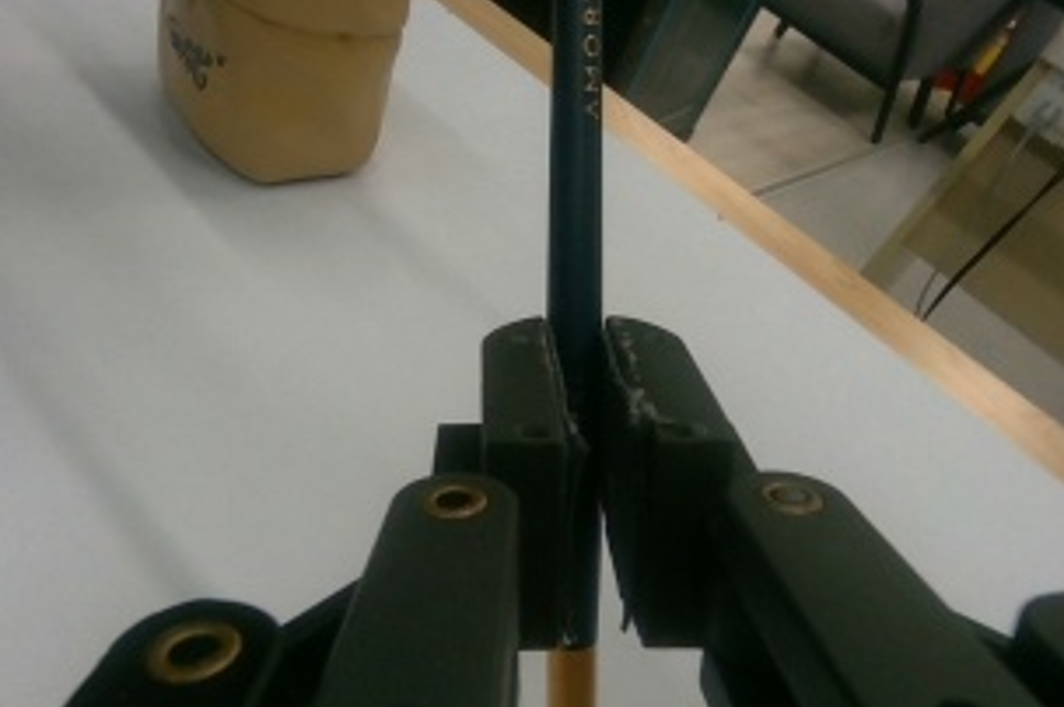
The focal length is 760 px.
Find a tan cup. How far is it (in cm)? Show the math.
Position in the image: (285, 78)
Opposite edges: (166, 87), (386, 87)
Span in the image = 386 - 166 = 220 px
Real span ≈ 7.5 cm
Depth = focal length × real span / span in the image = 760 × 7.5 / 220 = 25.9 cm
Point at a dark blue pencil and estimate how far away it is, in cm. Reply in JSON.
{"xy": [575, 162], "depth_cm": 8.7}
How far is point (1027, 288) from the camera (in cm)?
133.1
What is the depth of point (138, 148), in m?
0.257
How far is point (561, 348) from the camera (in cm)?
9.2
